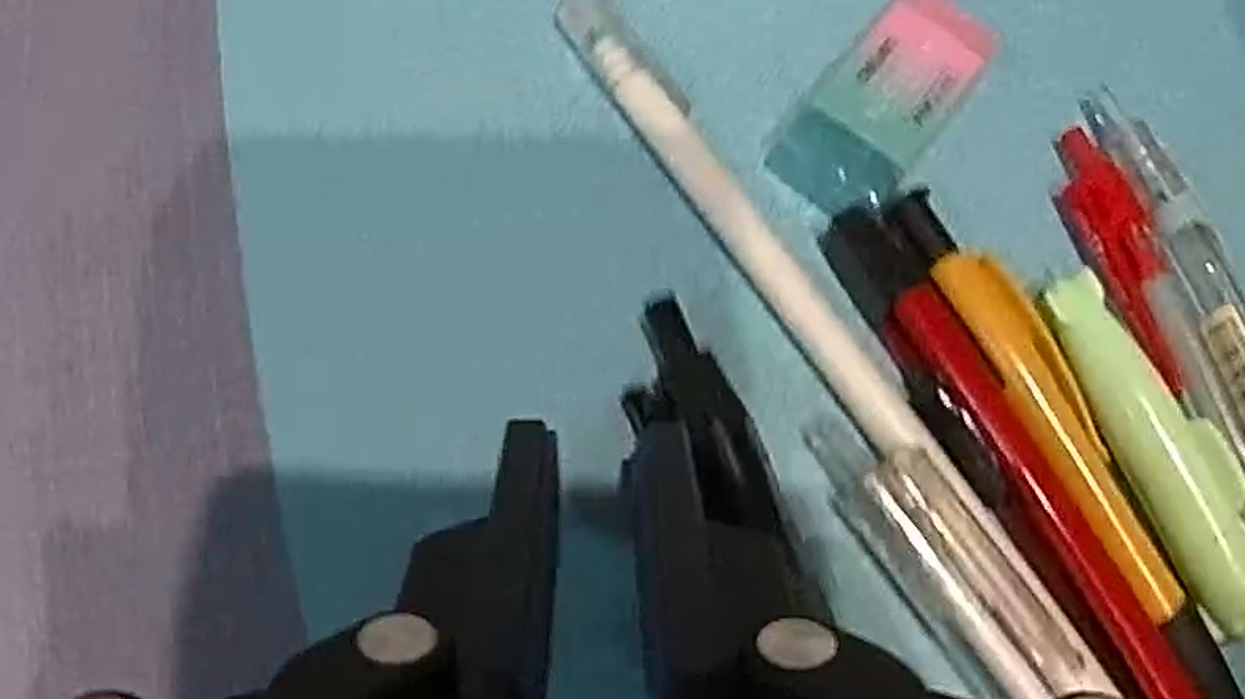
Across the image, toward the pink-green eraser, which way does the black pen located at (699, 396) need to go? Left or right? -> right
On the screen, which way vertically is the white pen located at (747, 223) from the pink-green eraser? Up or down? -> down
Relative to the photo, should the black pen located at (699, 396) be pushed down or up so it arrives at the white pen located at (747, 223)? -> up
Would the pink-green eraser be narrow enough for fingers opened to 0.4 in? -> No.
